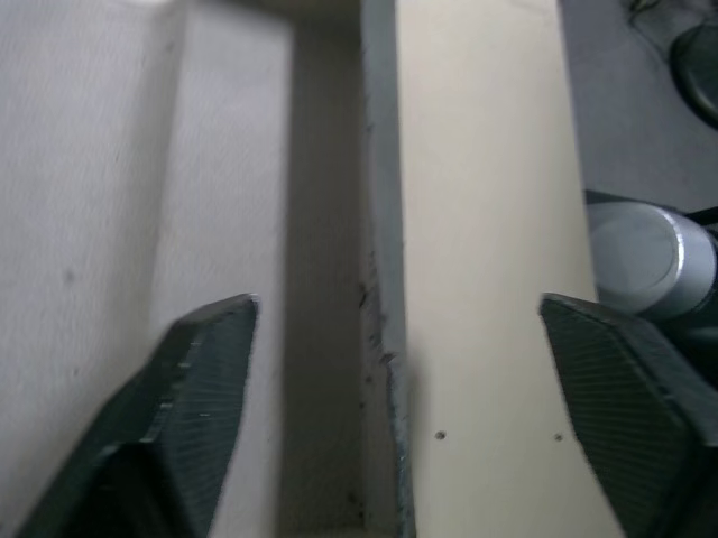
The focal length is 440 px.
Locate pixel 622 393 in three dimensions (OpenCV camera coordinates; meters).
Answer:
(0.042, 0.020, 0.070)

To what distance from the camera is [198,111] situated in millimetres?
133

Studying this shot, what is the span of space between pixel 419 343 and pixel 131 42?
0.13 metres

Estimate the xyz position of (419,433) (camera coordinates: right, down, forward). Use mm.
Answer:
(16, 45, 123)

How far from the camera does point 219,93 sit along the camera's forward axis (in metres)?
0.14

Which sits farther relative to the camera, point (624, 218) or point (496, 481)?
point (624, 218)

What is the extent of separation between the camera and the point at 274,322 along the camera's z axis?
121 mm

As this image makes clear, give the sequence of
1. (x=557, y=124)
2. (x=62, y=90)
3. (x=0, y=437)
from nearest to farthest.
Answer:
(x=0, y=437)
(x=62, y=90)
(x=557, y=124)

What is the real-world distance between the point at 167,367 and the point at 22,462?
61 millimetres

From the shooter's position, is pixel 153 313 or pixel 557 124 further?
pixel 557 124

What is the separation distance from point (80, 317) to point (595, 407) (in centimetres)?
11.5

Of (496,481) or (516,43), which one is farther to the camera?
(516,43)

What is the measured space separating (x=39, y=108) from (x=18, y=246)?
0.04 meters

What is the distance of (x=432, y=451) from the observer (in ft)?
0.40

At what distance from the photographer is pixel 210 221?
0.409 feet

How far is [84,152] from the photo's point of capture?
4.75 inches

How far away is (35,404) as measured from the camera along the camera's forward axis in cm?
10.1

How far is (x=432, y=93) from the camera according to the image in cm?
16.1

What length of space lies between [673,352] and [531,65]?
14.8 centimetres

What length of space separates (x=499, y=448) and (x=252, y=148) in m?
0.11

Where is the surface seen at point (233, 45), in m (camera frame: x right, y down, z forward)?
(-0.041, -0.074, 0.143)

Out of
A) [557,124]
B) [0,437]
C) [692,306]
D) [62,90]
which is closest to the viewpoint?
[0,437]

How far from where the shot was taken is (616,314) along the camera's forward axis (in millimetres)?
81
